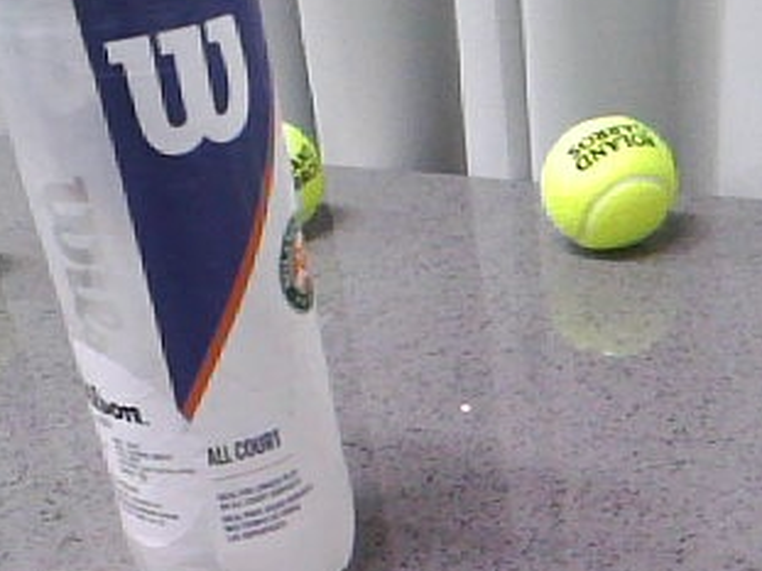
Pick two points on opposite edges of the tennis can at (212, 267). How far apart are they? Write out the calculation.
Physical span: about 6.9 cm
Edge pixels: (58, 297), (304, 250)
Apparent span = sqrt((304 - 58)^2 + (297 - 250)^2) = 250 px
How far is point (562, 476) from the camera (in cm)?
44.6
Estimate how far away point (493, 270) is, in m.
0.621
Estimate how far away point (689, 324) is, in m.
0.543
